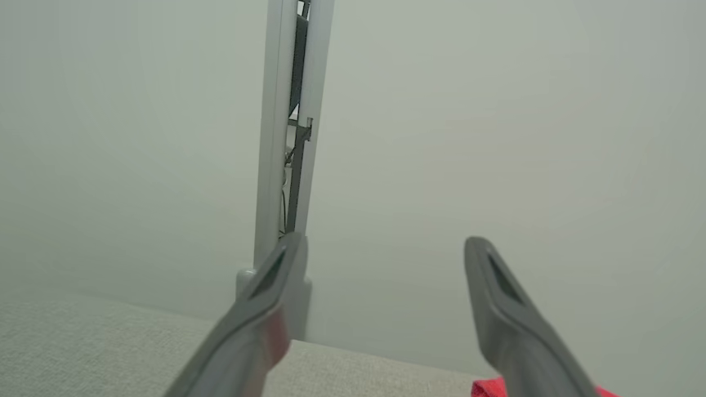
Query: Quick check: how far is point (231, 78) from point (680, 289)? I need it in centimeters. Tell me briefly.
Result: distance from point (231, 78) to point (680, 289) is roughly 77.7 cm
Query: Report the depth value at point (588, 157). I need it in centimeters. Tell me briefly.
Result: From the viewpoint of this photo, point (588, 157) is 55.7 cm away.
Query: Camera-to-point (194, 98) range? I need it in centimeters. Tell me briefly.
Result: The distance from the camera to point (194, 98) is 61.9 cm.
